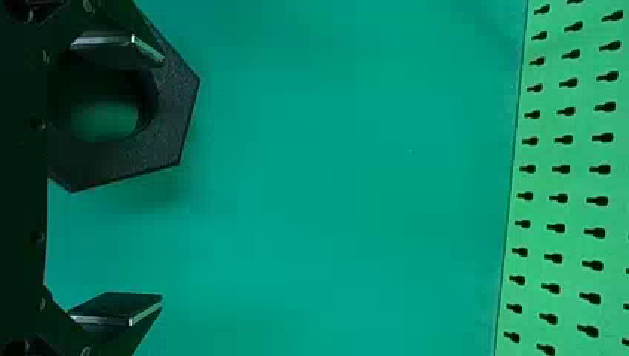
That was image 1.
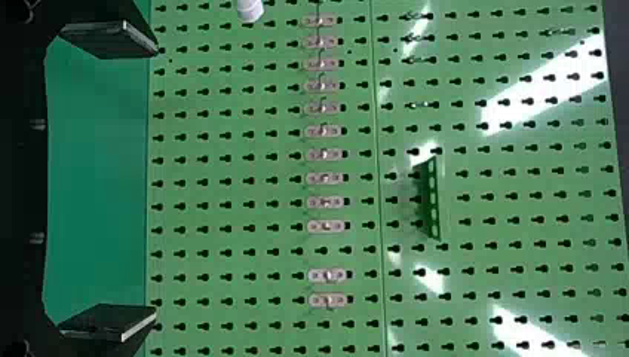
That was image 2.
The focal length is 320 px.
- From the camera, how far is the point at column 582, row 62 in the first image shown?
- approx. 536 mm
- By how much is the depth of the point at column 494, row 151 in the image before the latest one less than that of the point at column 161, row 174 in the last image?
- 125 mm
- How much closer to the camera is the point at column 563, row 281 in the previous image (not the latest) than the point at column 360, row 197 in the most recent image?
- 155 mm
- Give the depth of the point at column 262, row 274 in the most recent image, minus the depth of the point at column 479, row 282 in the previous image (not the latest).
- 103 mm
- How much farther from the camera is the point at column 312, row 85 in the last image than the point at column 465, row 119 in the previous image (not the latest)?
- 165 mm
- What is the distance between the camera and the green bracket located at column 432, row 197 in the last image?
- approx. 629 mm
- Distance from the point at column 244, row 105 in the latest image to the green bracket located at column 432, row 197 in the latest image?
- approx. 439 mm
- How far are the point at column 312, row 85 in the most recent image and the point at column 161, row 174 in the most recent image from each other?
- approx. 381 mm
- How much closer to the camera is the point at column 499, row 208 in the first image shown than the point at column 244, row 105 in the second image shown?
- 119 mm
